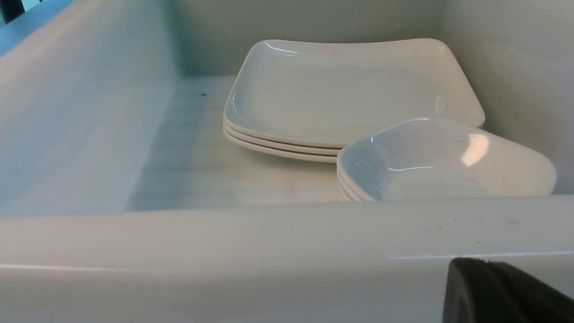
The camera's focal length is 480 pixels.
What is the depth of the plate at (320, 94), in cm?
46.2
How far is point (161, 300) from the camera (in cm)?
14.0
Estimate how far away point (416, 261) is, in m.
0.141
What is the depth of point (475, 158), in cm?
34.7
